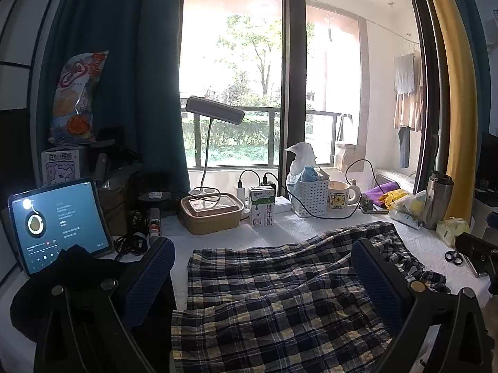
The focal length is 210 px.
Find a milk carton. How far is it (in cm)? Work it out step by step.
Location: (262, 196)
Edges: (261, 186), (263, 226)
Apparent size = sqrt((263 - 261)^2 + (226 - 186)^2) = 40 px
Real size: about 11.3 cm
Depth = focal length * real size / apparent size = 210 * 11.3 / 40 = 59.3 cm
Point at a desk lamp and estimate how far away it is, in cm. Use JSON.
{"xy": [214, 110], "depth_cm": 50.9}
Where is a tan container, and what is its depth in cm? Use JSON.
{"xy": [218, 212], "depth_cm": 53.2}
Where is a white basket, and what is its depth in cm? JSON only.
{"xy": [313, 193], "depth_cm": 61.3}
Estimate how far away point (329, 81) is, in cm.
208.8
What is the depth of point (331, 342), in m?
0.21
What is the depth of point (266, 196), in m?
0.56
